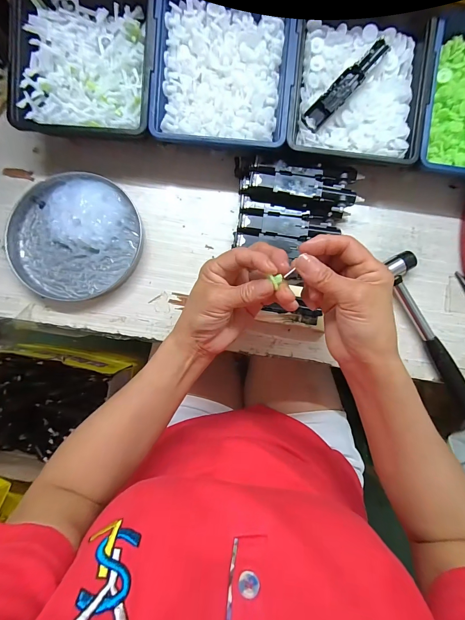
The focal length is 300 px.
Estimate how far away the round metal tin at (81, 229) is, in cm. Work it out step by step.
Edges: (5, 236), (142, 236)
Physical size ≈ 15.7 cm
Apparent size = 142 - 5 = 137 px
Depth = focal length * physical size / apparent size = 300 * 15.7 / 137 = 34.4 cm
